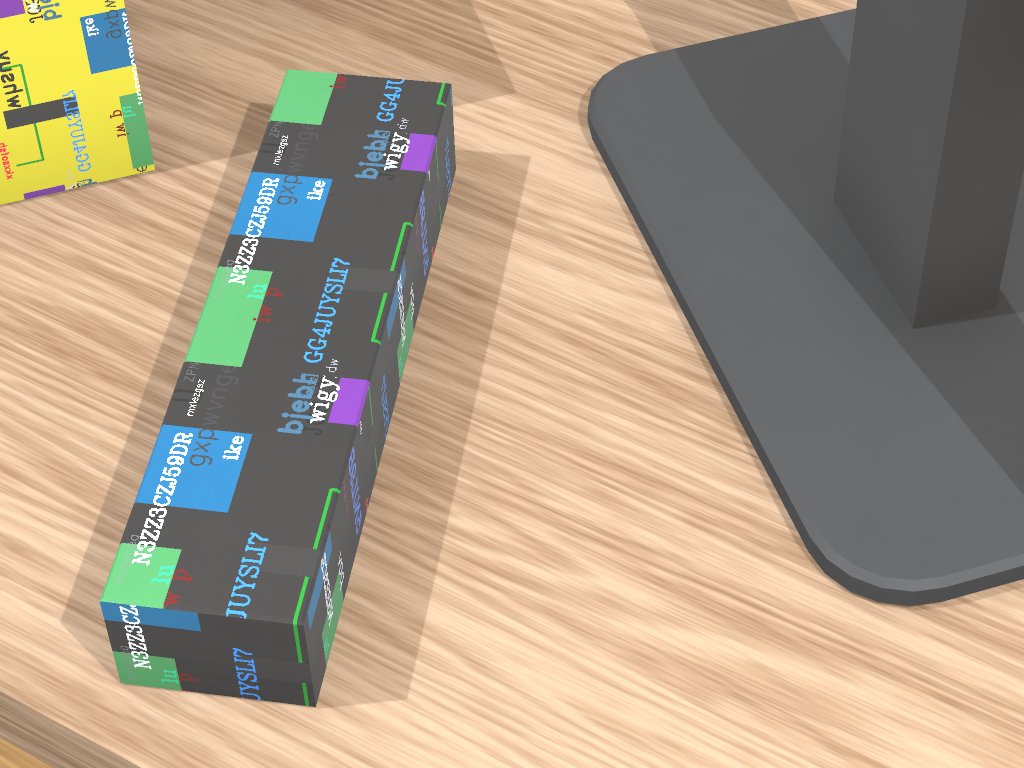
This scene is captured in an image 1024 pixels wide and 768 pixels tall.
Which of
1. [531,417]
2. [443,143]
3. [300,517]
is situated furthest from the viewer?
[443,143]

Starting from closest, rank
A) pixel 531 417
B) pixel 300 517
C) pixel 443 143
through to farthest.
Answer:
pixel 300 517
pixel 531 417
pixel 443 143

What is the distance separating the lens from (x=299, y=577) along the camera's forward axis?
52.3cm

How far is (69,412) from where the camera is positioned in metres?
0.608

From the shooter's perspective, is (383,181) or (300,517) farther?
(383,181)

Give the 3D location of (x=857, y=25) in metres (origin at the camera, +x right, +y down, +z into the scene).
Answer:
(0.093, -0.096, 0.595)

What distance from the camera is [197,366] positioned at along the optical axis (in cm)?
57.0

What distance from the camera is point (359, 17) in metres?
0.723

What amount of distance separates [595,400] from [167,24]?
0.708 feet

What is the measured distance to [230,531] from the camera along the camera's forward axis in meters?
0.533

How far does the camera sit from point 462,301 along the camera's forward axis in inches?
24.95

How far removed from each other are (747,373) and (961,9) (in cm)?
11.9

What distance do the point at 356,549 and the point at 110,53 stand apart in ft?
0.560

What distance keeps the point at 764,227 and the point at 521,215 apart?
2.87 inches

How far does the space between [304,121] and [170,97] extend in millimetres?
80

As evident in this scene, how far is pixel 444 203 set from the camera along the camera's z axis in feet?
2.151

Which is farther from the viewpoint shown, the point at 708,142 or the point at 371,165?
the point at 708,142

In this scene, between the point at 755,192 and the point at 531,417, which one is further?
the point at 755,192

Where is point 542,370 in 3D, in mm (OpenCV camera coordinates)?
(8, -4, 615)

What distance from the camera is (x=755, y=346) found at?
60.6 centimetres

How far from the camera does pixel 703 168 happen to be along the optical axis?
2.150 ft

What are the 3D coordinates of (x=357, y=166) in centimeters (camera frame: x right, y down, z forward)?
(-4.3, -6.1, 62.1)

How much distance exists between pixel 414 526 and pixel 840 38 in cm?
22.7
